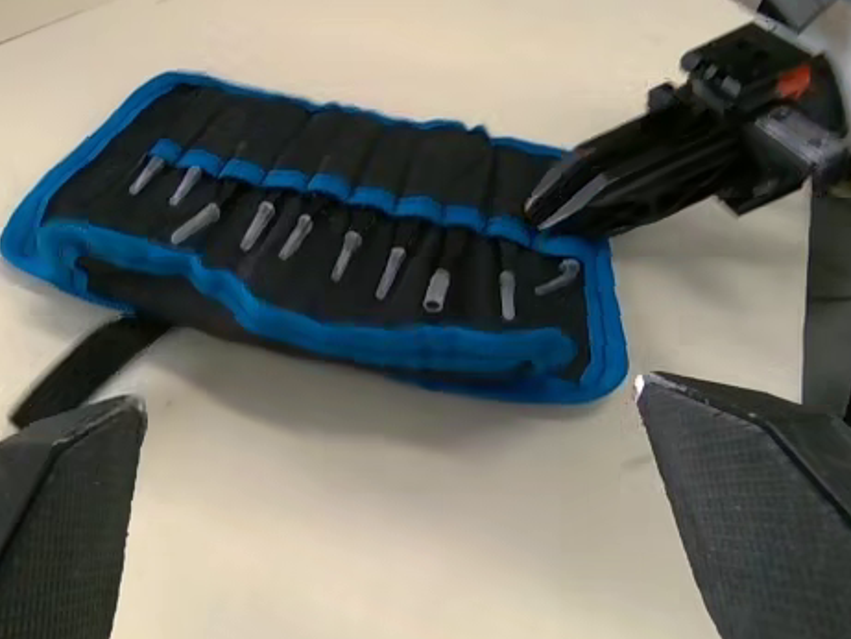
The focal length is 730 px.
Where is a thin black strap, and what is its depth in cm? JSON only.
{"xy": [113, 344], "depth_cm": 22.5}
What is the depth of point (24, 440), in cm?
7.8
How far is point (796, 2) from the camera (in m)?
0.23
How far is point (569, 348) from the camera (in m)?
0.22
